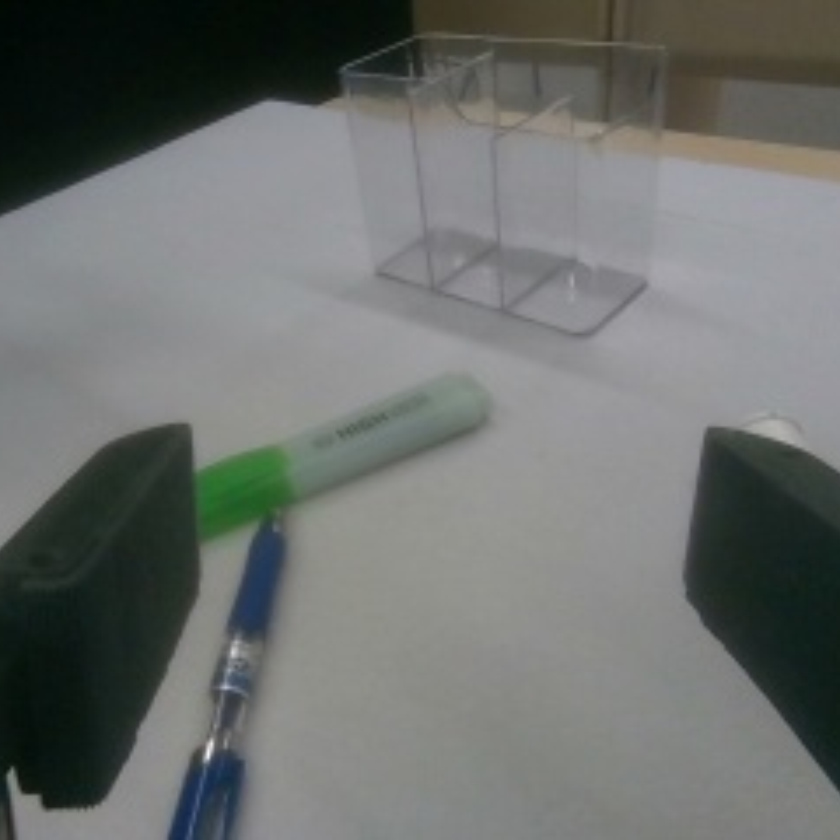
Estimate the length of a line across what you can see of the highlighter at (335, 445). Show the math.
True span ≈ 2.2 cm
Opposite edges: (326, 423), (349, 478)
Span in the image = √((349 − 326)² + (478 − 423)²) = 60 px
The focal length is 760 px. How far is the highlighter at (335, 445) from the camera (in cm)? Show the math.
Distance = focal length × true span ÷ span in the image = 760 × 2.2 ÷ 60 = 27.9 cm
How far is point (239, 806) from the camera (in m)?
0.188
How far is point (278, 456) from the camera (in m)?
0.269
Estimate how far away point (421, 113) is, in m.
0.314
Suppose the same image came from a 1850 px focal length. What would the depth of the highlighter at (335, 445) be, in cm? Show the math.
Distance = focal length × true span ÷ span in the image = 1850 × 2.2 ÷ 60 = 67.8 cm
